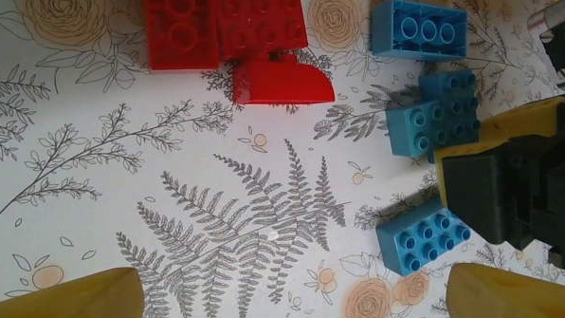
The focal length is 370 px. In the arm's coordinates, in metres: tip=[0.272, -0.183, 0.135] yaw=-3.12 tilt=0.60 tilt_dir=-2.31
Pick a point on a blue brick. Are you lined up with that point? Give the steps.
Blue brick: pixel (427, 232)
Where the gripper would land, going straight down: (199, 205)
Offset right in the picture: about 0.146 m
Offset up in the picture: about -0.029 m
Picture right, in the arm's axes = (cos(yaw), sin(yaw)) = (cos(-3.12), sin(-3.12)) = (-1.000, -0.022)
Picture up, in the arm's axes = (-sin(yaw), cos(yaw)) = (0.022, -1.000)
Move = offset right * picture right + offset up * picture up = 0.146 * (-1.000, -0.022) + (-0.029) * (0.022, -1.000) = (-0.147, 0.026) m
Target = tip + move = (0.272, -0.183) + (-0.147, 0.026) = (0.125, -0.157) m
Length of the move = sqrt((-0.147)^2 + 0.026^2) = 0.149 m
Lined up (within 0.02 m)? 0.149 >= 0.02, so no
